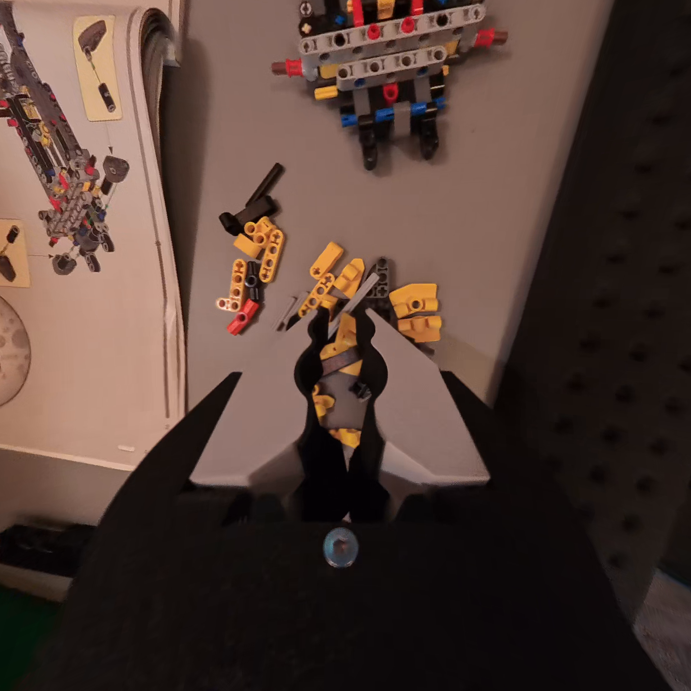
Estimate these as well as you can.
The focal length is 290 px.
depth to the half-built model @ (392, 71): 0.144 m
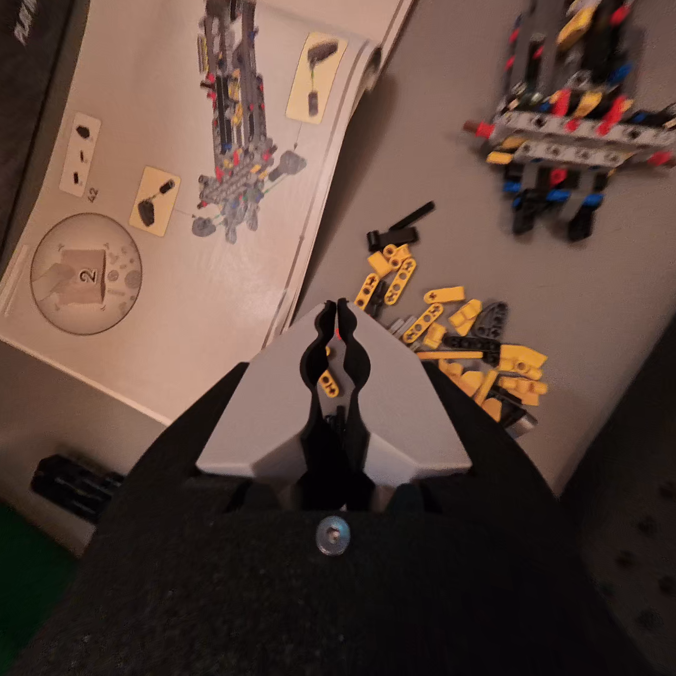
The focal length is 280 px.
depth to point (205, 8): 0.173 m
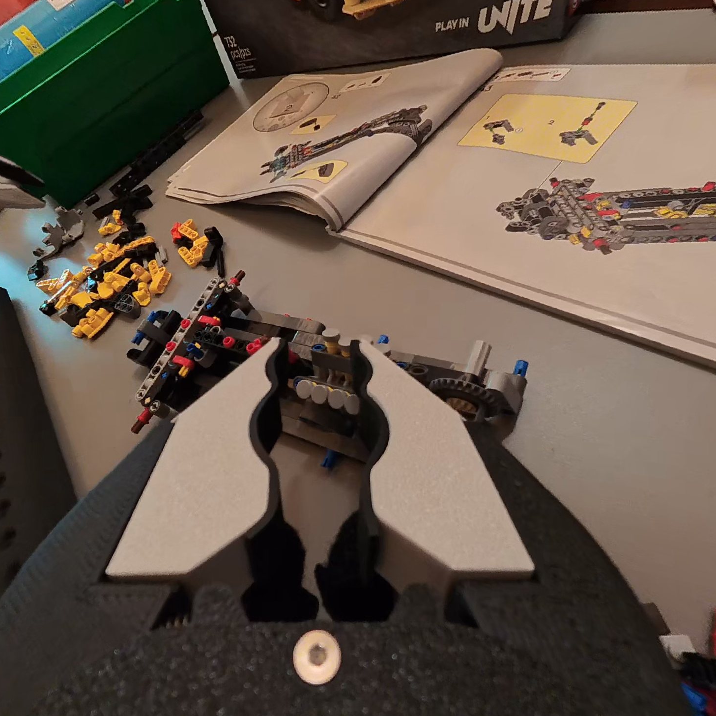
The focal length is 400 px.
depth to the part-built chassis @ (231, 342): 0.194 m
